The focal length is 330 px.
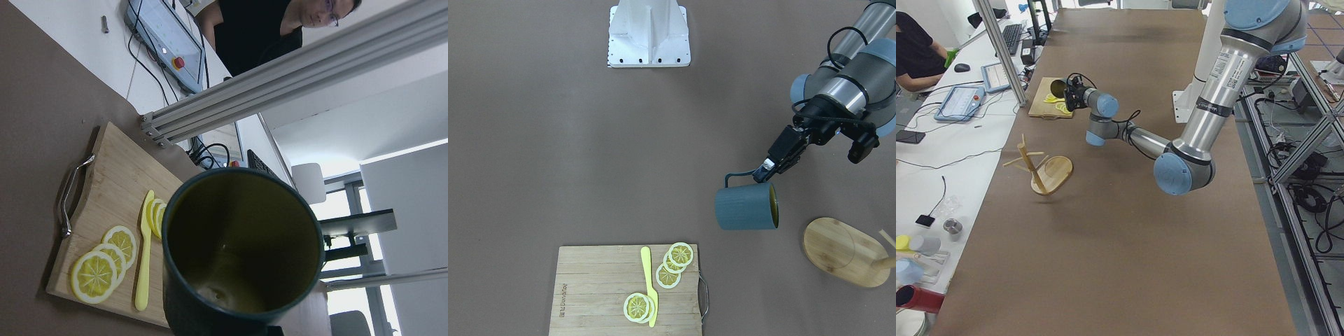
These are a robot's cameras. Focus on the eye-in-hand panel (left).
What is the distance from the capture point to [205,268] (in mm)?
215

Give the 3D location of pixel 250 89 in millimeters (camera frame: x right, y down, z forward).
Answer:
(39, -118, 477)

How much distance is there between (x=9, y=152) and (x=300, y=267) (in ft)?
1.075

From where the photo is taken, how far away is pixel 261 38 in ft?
4.992

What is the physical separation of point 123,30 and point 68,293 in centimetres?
63.2

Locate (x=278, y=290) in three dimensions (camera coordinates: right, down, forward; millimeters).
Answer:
(31, 69, 185)

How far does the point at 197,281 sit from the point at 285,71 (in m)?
0.328

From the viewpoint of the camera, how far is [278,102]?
19.38 inches

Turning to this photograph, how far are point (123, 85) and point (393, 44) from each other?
20.89 inches

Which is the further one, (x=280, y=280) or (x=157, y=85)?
(x=157, y=85)

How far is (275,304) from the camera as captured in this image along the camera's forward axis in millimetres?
184

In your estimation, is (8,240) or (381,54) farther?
(381,54)

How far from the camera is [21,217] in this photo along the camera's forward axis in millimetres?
338

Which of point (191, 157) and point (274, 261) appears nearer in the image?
point (274, 261)

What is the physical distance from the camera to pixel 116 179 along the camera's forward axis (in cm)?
45.0

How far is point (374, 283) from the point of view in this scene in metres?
1.378

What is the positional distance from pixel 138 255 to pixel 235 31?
129.6 centimetres

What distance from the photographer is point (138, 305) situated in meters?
0.417

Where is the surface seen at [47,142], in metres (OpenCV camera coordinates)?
(-0.212, -0.033, 0.389)

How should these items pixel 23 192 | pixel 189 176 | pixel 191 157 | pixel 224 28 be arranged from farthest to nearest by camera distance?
pixel 224 28 → pixel 191 157 → pixel 189 176 → pixel 23 192

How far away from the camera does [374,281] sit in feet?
4.522

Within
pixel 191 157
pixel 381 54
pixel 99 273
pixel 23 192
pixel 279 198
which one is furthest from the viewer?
pixel 191 157

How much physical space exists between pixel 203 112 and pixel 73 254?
0.903 feet
